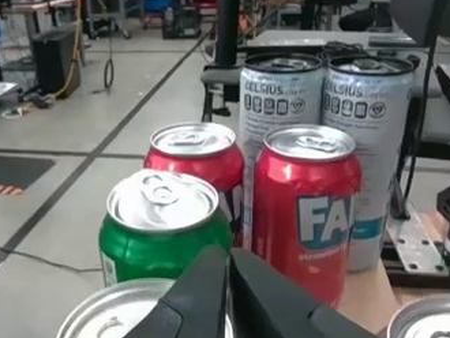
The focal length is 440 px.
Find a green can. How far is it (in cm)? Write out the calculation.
Pixel: (161, 222)
Edges: (99, 230), (226, 216)
Size in the image = √((226 - 99)² + (230 - 216)²) = 128 px
Actual size ≈ 5.8 cm
Distance from the camera = focal length · actual size / size in the image = 440 · 5.8 / 128 = 19.9 cm
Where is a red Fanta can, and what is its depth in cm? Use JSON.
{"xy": [306, 228], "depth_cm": 25.6}
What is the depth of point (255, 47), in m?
1.030
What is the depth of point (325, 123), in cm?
30.6
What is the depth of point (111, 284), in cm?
20.0
